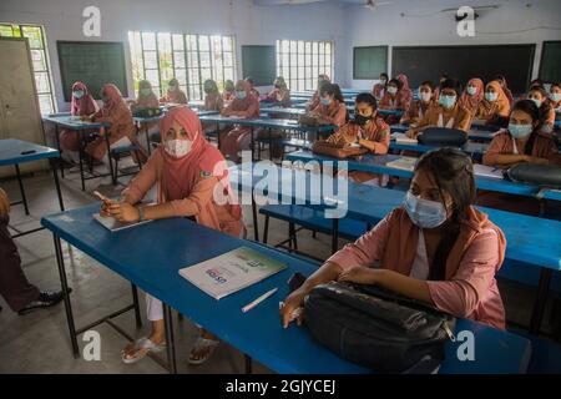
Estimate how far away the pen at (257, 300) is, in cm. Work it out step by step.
Edge pixels: (242, 311), (277, 288)
Actual size parallel to the image plane ≈ 13.3 cm
Size in the image = √((277 − 242)² + (311 − 288)²) = 42 px
Focal length ≈ 420 px
Distance from the camera = focal length × actual size ÷ size in the image = 420 × 13.3 ÷ 42 = 133.0 cm
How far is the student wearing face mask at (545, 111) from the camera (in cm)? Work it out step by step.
Edge pixels: (531, 87), (551, 132)
Actual size parallel to the image plane ≈ 36.6 cm
Size in the image = √((551 − 531)² + (132 − 87)²) = 49 px
Distance from the camera = focal length × actual size ÷ size in the image = 420 × 36.6 ÷ 49 = 313.7 cm
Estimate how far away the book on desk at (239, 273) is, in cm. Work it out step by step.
Edge pixels: (178, 272), (286, 265)
Actual size parallel to the image plane ≈ 39.1 cm
Size in the image = √((286 − 178)² + (272 − 265)²) = 108 px
Distance from the camera = focal length × actual size ÷ size in the image = 420 × 39.1 ÷ 108 = 152.1 cm
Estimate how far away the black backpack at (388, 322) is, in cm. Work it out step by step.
Edge pixels: (304, 302), (444, 356)
Actual size parallel to the image plane ≈ 36.3 cm
Size in the image = √((444 − 304)² + (356 − 302)²) = 150 px
Distance from the camera = focal length × actual size ÷ size in the image = 420 × 36.3 ÷ 150 = 101.6 cm
